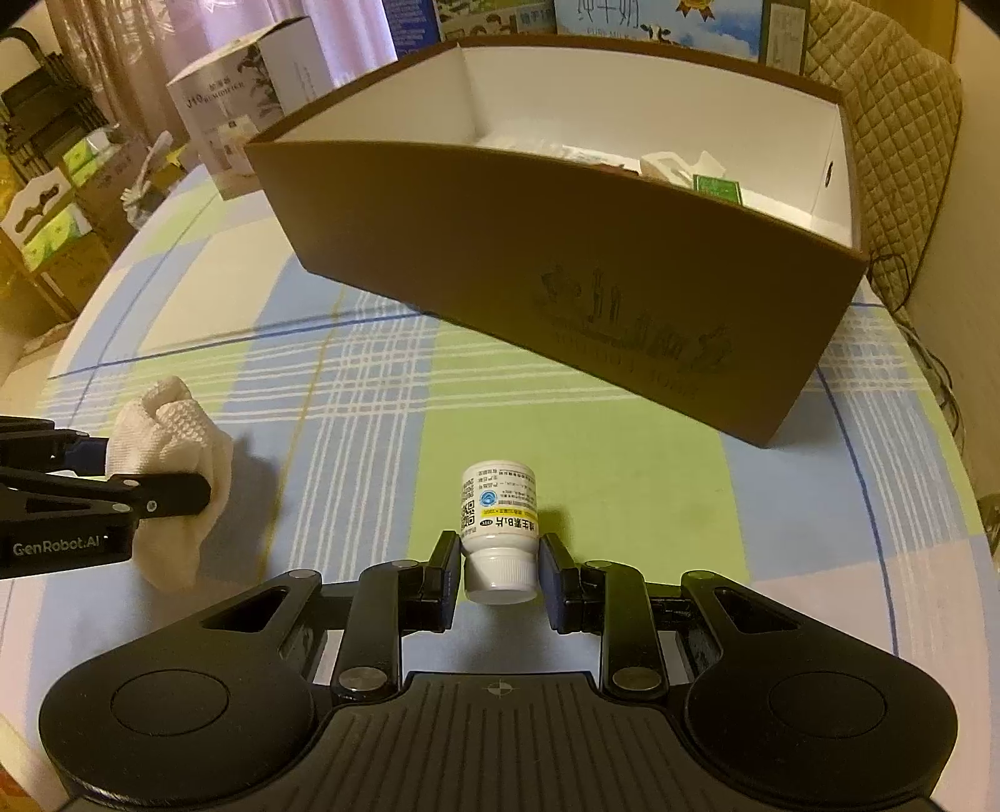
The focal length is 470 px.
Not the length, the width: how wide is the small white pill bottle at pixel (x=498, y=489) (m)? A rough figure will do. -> 0.02 meters
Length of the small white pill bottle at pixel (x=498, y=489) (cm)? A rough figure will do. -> 4 centimeters
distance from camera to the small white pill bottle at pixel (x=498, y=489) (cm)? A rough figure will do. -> 14 centimeters
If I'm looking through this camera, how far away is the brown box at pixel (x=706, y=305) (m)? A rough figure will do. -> 0.16 meters
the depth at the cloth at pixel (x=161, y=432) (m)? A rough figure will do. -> 0.16 meters
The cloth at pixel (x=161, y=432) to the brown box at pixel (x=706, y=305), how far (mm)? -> 224 millimeters
